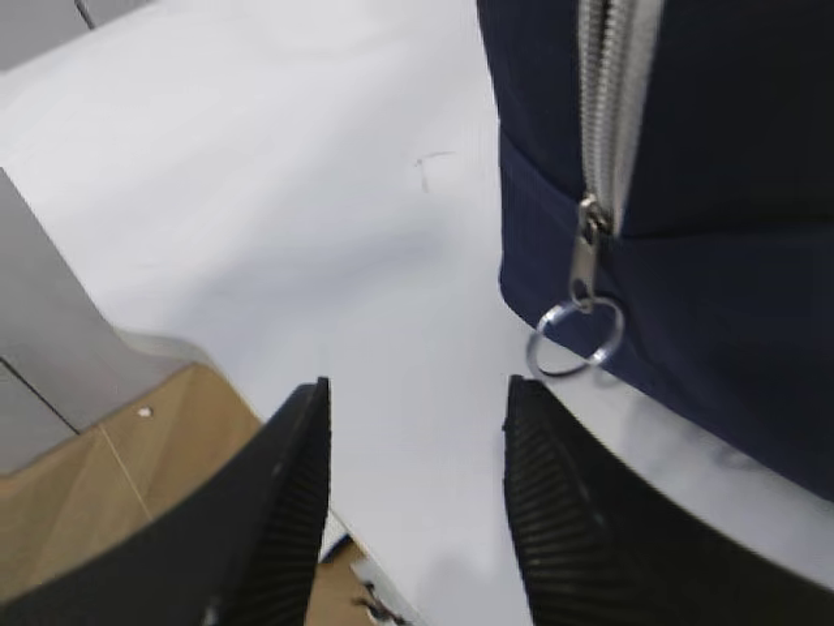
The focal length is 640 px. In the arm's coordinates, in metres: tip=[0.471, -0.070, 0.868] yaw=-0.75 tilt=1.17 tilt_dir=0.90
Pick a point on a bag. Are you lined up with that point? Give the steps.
Bag: pixel (667, 124)
Spot straight below the gripper: (472, 585)
Gap right in the image: about 0.054 m
Gap up in the image: about 0.040 m
Image right, in the arm's axes = (cos(yaw), sin(yaw)) = (cos(-0.75), sin(-0.75)) = (0.732, -0.682)
Image up, in the arm's axes = (-sin(yaw), cos(yaw)) = (0.682, 0.732)
Move = gap right * image right + gap up * image up = 0.054 * (0.732, -0.682) + 0.040 * (0.682, 0.732) = (0.067, -0.008) m
Target = tip + move = (0.471, -0.070) + (0.067, -0.008) = (0.538, -0.078) m
Length of the move = sqrt(0.067^2 + (-0.008)^2) = 0.067 m
Lined up (within 0.02 m)? 0.067 >= 0.02, so no
